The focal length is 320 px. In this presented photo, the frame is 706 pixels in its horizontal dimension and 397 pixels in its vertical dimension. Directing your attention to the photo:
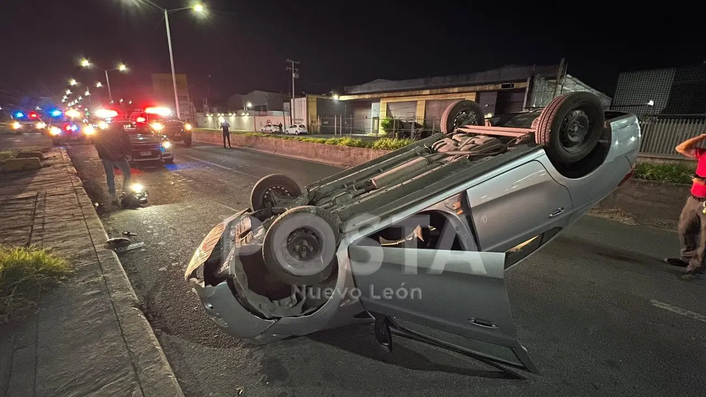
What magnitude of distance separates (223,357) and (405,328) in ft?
4.83

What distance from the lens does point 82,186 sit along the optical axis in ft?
25.6

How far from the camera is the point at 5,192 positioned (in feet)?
23.6

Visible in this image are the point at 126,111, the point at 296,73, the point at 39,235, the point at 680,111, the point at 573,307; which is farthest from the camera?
the point at 296,73

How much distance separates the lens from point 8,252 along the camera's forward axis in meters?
3.76

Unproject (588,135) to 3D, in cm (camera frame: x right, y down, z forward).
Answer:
(214, -57, 288)

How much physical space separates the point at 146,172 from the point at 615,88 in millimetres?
23455

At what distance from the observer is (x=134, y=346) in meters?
2.46

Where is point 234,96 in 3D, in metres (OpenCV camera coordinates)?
(-23.42, -20.16, 62.59)

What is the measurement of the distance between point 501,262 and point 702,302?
113 inches

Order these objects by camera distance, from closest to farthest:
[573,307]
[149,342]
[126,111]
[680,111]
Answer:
1. [149,342]
2. [573,307]
3. [680,111]
4. [126,111]

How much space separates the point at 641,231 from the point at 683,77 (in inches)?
617

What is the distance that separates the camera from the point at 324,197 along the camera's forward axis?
348 centimetres

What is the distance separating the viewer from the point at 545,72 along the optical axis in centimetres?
2300

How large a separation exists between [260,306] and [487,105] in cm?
2501

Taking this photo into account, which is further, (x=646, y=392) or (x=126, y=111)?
(x=126, y=111)

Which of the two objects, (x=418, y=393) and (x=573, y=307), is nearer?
(x=418, y=393)

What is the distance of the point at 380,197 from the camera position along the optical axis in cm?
271

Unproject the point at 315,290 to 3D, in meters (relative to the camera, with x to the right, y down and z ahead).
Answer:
(-0.29, 0.72, 2.47)

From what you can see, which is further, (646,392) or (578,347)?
(578,347)

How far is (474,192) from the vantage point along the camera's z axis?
244 centimetres

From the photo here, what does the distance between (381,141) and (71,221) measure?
29.5 feet

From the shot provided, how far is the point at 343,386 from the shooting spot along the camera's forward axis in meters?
2.19
